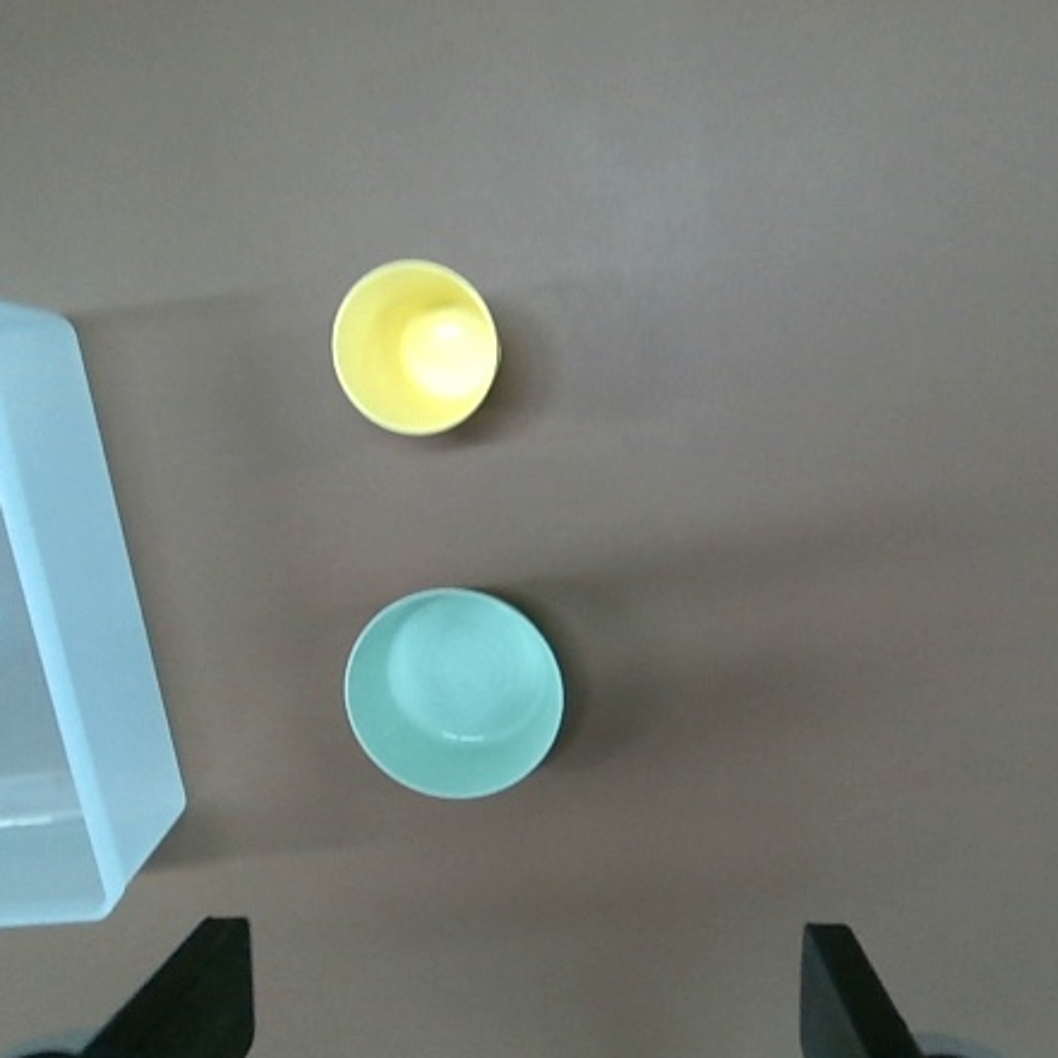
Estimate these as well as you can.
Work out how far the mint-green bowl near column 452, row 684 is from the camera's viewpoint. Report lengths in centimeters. ~55.2 centimeters
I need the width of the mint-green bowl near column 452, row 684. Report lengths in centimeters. ~12.4 centimeters
